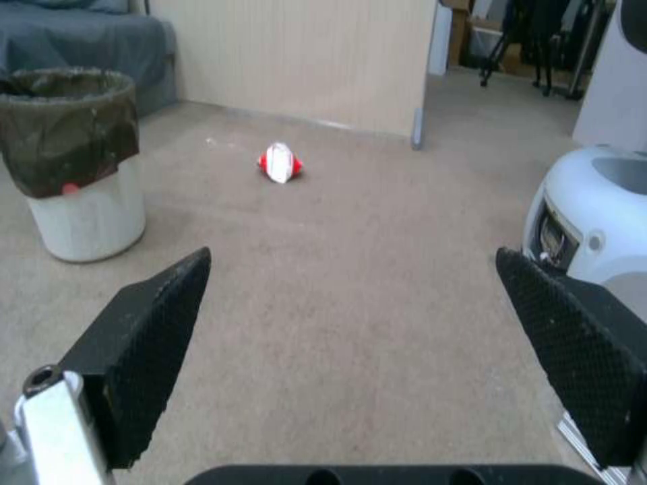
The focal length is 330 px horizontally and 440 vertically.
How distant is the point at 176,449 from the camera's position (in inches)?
15.04

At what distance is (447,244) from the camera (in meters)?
0.790

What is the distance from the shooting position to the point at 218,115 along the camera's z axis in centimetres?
148.3

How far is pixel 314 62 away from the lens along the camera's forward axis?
1.465 metres

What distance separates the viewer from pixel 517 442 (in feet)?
1.391

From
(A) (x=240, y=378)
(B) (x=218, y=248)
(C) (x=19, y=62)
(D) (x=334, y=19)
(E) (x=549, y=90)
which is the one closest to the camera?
(A) (x=240, y=378)

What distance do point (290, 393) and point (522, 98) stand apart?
9.090 ft

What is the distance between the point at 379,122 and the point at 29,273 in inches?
50.73

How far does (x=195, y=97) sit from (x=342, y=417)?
158.3cm

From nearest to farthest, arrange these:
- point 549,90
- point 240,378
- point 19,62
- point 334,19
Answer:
point 240,378 < point 19,62 < point 334,19 < point 549,90

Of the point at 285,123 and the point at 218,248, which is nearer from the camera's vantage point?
the point at 218,248

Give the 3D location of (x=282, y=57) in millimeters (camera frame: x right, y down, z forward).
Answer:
(-192, -633, 1486)

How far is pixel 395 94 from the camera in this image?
4.717 ft

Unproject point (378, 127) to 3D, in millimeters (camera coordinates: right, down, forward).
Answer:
(250, -399, 1509)

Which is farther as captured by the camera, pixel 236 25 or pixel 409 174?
pixel 236 25

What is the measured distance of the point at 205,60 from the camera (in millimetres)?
1573

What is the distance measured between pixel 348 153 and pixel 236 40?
0.734 m

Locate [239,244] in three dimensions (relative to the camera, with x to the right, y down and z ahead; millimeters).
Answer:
(-186, 2, 718)

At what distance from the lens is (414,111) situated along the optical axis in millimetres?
1447

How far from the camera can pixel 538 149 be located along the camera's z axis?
1488 millimetres

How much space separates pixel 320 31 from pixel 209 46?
1.784 feet

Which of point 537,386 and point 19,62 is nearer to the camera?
point 537,386

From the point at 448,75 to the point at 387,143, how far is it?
6.794 ft
